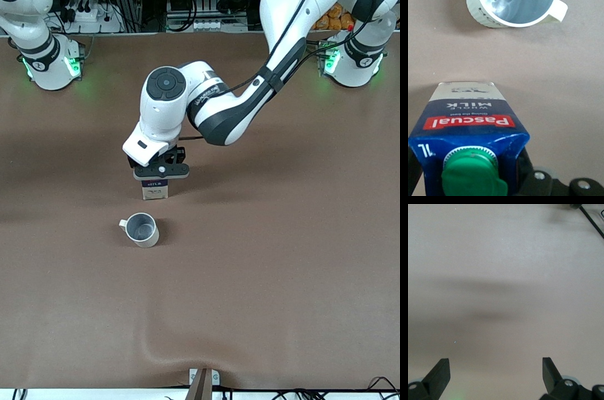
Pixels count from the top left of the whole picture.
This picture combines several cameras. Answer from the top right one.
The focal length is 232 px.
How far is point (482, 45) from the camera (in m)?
0.309
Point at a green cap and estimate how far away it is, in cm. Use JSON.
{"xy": [471, 179], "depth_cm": 11.3}
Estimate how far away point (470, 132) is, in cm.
12.1
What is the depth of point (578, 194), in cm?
9.8
